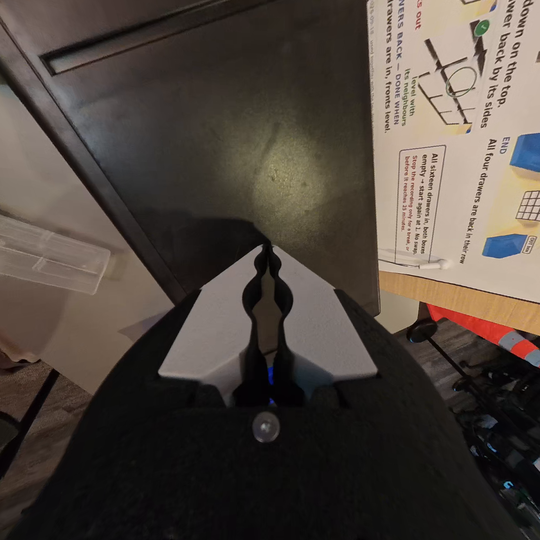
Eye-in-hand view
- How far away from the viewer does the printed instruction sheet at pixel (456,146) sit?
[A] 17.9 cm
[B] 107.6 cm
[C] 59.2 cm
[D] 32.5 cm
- [A]
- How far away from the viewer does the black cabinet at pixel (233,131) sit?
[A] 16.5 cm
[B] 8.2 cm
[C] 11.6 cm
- [C]
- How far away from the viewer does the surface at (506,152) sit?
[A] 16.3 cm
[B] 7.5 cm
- [A]
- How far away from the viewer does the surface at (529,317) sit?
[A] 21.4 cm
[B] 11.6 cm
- [A]
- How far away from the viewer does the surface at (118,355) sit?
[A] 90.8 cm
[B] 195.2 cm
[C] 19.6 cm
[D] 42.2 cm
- [D]
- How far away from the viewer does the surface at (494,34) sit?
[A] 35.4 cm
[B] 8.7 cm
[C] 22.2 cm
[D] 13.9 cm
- [D]
